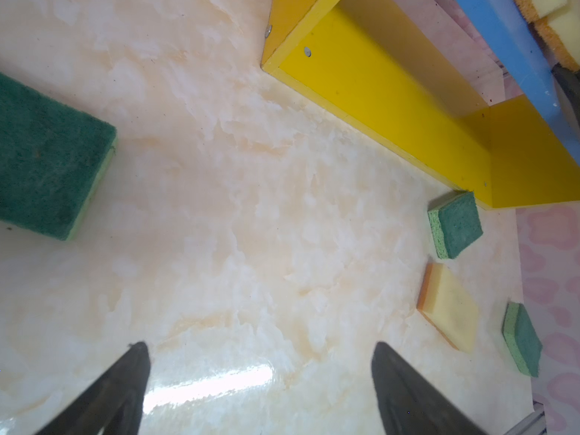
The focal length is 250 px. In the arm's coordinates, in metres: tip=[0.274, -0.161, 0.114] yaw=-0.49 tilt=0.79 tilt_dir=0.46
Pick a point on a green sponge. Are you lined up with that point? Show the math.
Green sponge: pixel (458, 229)
Going straight down, the gripper lands at: (182, 307)
Error right in the image ≈ 0.395 m
Error up in the image ≈ 0.068 m
Image right, in the arm's axes = (cos(yaw), sin(yaw)) = (cos(-0.49), sin(-0.49)) = (0.882, -0.471)
Image up, in the arm's axes = (-sin(yaw), cos(yaw)) = (0.471, 0.882)
Move = error right × image right + error up × image up = 0.395 × (0.882, -0.471) + 0.068 × (0.471, 0.882) = (0.380, -0.126) m
New position = tip + move = (0.274, -0.161) + (0.380, -0.126) = (0.654, -0.287) m
Distance to move = √(0.380² + (-0.126)²) = 0.400 m
Lined up (within 0.02 m)? 0.400 ≥ 0.02, so no
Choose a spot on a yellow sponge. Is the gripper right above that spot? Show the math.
Yellow sponge: pixel (452, 307)
Going straight down, the gripper lands at: (182, 307)
Error right in the image ≈ 0.357 m
Error up in the image ≈ -0.032 m
Image right, in the arm's axes = (cos(yaw), sin(yaw)) = (cos(-0.49), sin(-0.49)) = (0.882, -0.471)
Image up, in the arm's axes = (-sin(yaw), cos(yaw)) = (0.471, 0.882)
Move = error right × image right + error up × image up = 0.357 × (0.882, -0.471) + (-0.032) × (0.471, 0.882) = (0.300, -0.196) m
New position = tip + move = (0.274, -0.161) + (0.300, -0.196) = (0.574, -0.357) m
Distance to move = √(0.300² + (-0.196)²) = 0.358 m
Lined up (within 0.02 m)? 0.358 ≥ 0.02, so no
